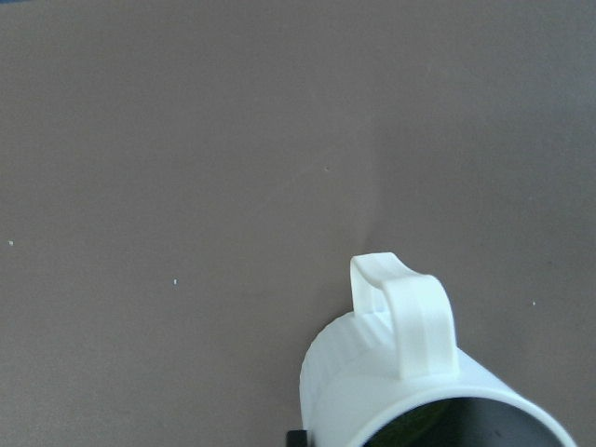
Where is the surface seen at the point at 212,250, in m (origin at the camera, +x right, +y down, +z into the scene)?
(-0.041, 0.012, 0.208)

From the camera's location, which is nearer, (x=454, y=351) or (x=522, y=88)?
(x=454, y=351)

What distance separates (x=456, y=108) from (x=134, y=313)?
183mm

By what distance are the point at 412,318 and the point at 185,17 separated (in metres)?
0.164

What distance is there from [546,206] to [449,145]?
0.189ft

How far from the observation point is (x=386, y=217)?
210 mm

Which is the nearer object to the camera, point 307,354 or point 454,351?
point 454,351

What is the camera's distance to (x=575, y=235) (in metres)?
0.215

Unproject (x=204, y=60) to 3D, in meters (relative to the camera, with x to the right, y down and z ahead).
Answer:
(-0.043, -0.076, 0.200)

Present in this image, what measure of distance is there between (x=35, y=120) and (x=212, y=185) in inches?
3.37

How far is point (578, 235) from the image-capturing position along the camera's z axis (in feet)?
0.706

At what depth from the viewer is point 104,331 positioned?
20.9cm

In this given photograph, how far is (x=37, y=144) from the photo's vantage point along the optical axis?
0.200 metres

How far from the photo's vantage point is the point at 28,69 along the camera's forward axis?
19.6 cm

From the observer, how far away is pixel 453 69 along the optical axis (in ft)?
0.673

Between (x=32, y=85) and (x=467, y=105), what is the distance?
203 millimetres

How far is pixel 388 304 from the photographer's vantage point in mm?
136

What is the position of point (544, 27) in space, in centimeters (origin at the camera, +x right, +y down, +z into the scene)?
(11.7, -9.5, 20.5)

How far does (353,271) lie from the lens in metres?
0.208

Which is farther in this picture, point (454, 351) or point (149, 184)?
point (149, 184)
